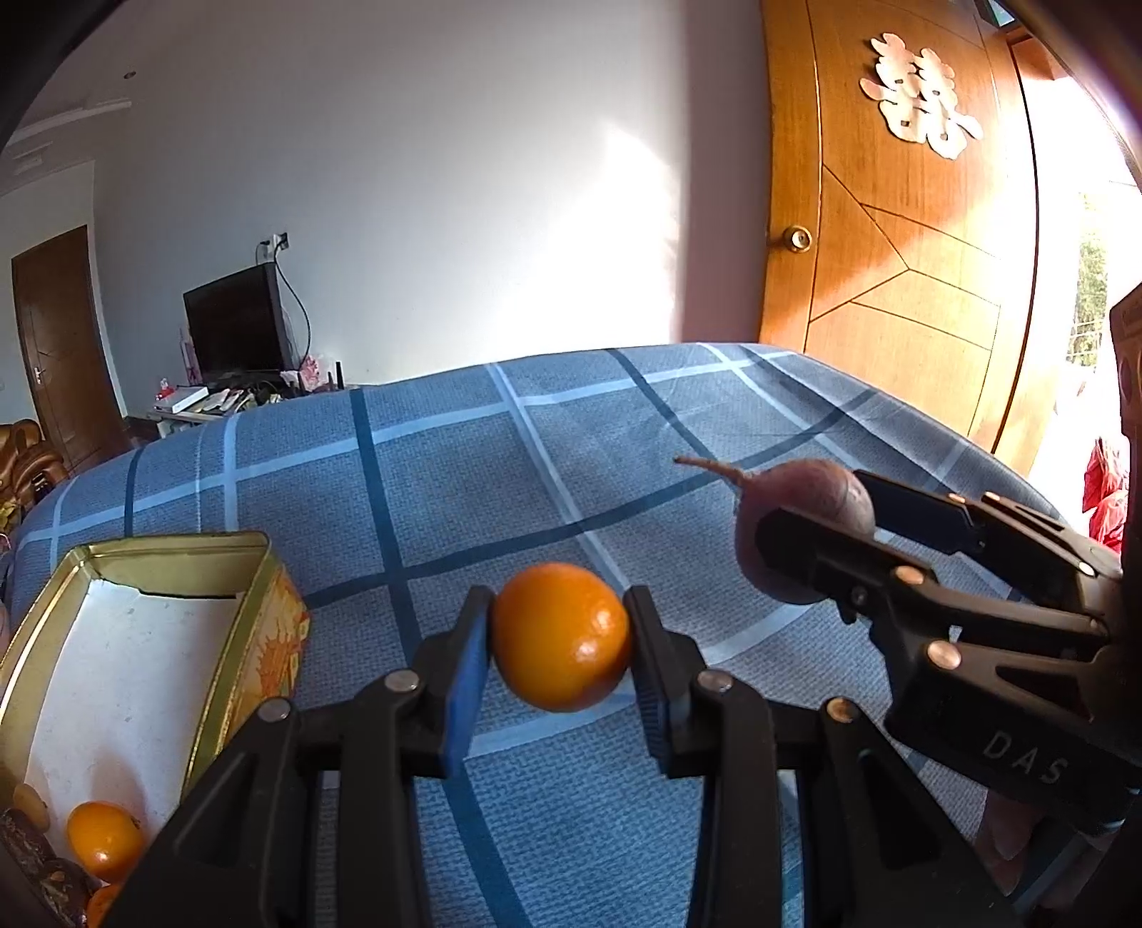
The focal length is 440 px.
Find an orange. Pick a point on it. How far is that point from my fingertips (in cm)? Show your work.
Where the fingertips would meet: at (558, 601), depth ~ 13.1 cm
Orange: at (561, 636), depth ~ 9.3 cm
Forward = object depth - fingertip depth = 9.3 - 13.1 = -3.8 cm
Right of the fingertips ~ 0.1 cm
Down from the fingertips ~ -0.2 cm
Distance = sqrt(forward**2 + right**2 + down**2) = sqrt((-3.8)**2 + 0.1**2 + (-0.2)**2) = 3.8 cm
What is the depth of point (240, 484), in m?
0.236
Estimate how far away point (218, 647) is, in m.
0.160
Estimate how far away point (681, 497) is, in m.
0.265
